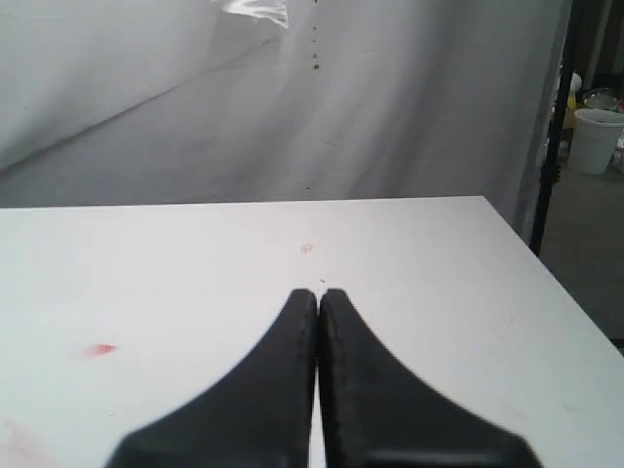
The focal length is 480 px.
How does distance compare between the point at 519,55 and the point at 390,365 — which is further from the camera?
the point at 519,55

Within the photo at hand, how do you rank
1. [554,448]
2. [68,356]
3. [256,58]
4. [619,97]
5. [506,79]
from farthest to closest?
[619,97] → [506,79] → [256,58] → [68,356] → [554,448]

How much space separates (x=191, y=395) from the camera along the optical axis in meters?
0.397

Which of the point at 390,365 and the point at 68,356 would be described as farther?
the point at 68,356

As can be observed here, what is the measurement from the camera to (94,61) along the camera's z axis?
0.855 metres

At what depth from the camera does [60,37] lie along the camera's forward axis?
826mm

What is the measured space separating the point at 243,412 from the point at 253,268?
500mm

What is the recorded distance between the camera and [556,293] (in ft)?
1.692

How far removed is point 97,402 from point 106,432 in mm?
33

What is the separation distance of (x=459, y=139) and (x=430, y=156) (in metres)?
0.069

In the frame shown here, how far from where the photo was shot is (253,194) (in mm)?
1031

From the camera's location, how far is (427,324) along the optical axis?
1.557 feet

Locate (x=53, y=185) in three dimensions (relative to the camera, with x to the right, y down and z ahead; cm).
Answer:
(-50.8, -5.7, 95.6)

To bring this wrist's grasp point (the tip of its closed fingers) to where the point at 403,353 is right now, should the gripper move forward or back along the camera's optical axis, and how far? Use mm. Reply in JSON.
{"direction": "forward", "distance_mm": 319}

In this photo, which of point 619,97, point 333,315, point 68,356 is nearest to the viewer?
point 333,315

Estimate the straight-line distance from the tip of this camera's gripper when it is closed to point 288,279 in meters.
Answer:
0.422

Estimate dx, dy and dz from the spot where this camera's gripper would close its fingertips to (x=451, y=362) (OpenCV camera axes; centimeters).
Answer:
(12.4, 9.8, 31.0)

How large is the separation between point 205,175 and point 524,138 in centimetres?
68.2

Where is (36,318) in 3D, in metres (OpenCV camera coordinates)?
(-0.271, 0.103, 0.480)

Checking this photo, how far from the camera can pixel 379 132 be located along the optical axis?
3.285 feet

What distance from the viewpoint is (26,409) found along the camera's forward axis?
0.383m

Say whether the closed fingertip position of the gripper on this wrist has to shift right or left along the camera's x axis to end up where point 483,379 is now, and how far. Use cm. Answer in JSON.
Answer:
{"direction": "right", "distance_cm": 14.5}

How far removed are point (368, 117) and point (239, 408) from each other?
95.4 centimetres

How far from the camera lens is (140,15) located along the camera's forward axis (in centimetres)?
83.2

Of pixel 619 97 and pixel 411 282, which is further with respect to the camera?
pixel 619 97

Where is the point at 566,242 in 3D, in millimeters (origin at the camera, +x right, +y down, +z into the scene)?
(1041, 113, 1972)

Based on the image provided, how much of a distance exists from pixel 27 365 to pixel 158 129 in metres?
0.591
